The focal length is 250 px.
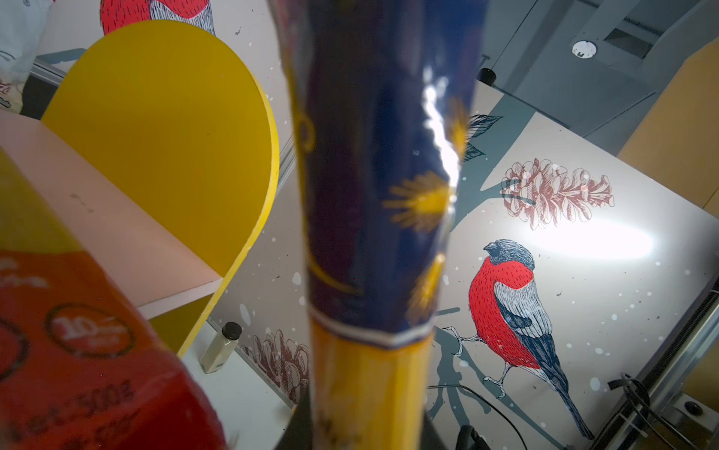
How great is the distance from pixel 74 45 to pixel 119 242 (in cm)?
35.4

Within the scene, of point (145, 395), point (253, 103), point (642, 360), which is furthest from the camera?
point (642, 360)

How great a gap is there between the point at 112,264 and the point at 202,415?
0.103 metres

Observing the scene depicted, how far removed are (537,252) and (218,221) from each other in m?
0.691

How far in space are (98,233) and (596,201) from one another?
33.10 inches

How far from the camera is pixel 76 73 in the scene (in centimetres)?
20.0

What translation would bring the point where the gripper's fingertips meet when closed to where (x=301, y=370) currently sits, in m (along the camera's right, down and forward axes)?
(-0.165, 0.357, 0.634)

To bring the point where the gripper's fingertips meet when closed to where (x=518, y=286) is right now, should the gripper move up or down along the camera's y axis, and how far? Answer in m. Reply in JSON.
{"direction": "down", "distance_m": 0.102}

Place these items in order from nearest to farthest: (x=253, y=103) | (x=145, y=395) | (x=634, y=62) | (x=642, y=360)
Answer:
(x=145, y=395), (x=253, y=103), (x=642, y=360), (x=634, y=62)

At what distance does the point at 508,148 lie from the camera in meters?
0.634

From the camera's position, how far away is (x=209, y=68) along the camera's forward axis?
18.6 centimetres

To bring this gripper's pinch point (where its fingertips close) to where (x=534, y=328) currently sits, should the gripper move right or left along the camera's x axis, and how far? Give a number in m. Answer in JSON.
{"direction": "right", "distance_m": 0.426}

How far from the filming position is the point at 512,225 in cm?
62.5

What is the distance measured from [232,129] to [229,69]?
0.041 metres

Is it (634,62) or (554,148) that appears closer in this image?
(554,148)

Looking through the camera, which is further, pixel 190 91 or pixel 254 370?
pixel 254 370

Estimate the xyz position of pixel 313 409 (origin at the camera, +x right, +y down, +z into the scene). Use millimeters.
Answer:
(-13, 52, 74)

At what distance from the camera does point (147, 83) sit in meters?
0.193

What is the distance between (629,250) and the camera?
22.66 inches

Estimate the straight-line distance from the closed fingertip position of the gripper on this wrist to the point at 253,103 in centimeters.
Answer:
17.4

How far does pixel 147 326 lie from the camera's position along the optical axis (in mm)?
90

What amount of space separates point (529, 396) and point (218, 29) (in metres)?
0.983

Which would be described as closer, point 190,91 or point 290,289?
point 190,91

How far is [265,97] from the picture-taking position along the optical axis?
0.619ft

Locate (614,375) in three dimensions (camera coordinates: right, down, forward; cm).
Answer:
(58.3, 33.1, 57.2)

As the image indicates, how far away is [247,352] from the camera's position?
2.534 ft

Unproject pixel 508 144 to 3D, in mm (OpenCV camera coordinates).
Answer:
(378, -176, 634)
